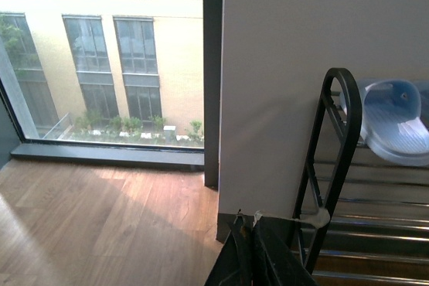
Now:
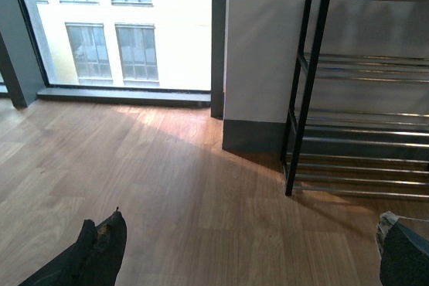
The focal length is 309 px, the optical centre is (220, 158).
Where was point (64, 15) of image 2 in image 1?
[61, 7]
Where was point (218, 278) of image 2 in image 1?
hidden
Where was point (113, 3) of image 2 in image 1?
out of view
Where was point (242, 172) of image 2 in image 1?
hidden
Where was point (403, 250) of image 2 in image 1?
on the gripper
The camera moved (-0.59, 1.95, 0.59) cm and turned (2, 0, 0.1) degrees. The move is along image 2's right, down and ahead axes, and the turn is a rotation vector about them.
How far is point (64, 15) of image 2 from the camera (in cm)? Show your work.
Match in image 1: (61, 7)
Lens distortion: small
With the camera's turn undone = (61, 7) rotated by (-2, 0, -0.1) degrees = (63, 20)
Shift in y = 20 - 15 = 5 px, too small to triangulate
Depth by eye ≈ 136.8 cm
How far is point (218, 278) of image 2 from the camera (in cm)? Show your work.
Match in image 1: hidden, so can't triangulate
Depth by eye ≈ 66.4 cm
